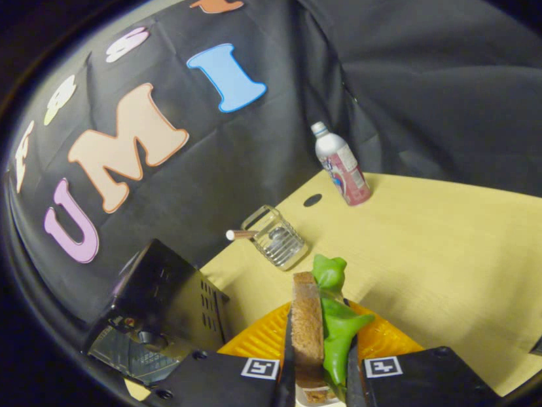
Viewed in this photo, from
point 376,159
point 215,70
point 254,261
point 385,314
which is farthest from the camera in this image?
point 376,159

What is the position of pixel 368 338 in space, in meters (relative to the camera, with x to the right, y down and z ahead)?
(0.043, 0.075, 0.075)

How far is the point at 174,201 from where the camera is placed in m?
0.62

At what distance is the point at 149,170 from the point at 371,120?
84.3 cm

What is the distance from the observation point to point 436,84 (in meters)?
0.42

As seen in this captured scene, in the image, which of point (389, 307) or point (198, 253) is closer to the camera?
point (389, 307)

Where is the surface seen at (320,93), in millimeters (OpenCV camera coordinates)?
(151, -461, 670)

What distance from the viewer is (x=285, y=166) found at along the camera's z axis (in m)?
0.69

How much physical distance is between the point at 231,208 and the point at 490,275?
65.8 cm

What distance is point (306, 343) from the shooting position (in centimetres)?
7.9

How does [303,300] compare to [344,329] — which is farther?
[303,300]

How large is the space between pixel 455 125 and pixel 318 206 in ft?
1.85

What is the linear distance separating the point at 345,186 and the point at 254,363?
1.240 feet

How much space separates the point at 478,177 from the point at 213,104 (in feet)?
3.11

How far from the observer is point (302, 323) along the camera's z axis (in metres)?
0.09

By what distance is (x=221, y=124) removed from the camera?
61.2 cm

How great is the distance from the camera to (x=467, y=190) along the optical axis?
0.769 feet

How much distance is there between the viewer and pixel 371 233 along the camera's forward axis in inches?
12.08

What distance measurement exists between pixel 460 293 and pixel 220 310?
13.99 inches

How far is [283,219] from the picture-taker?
363 mm

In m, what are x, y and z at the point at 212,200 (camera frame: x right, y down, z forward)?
(-0.183, -0.013, 0.651)

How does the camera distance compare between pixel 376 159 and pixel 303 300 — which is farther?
pixel 376 159

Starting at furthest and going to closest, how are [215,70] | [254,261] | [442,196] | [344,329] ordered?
[215,70]
[254,261]
[442,196]
[344,329]
